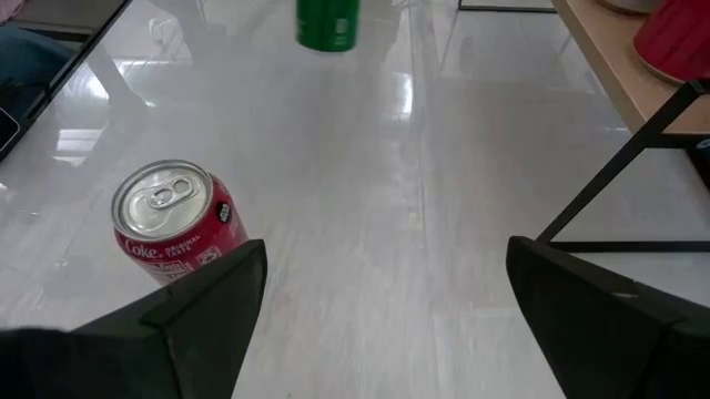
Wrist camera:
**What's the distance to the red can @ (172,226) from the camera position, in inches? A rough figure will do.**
~7 inches.

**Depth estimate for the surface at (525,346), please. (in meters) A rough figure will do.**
~0.28 meters.

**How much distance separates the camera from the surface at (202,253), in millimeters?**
~200 millimeters.

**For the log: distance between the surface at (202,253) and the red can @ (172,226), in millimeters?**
~22 millimeters.

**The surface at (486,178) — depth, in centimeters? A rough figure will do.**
~37 centimeters.

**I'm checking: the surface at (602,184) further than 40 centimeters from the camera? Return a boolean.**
False

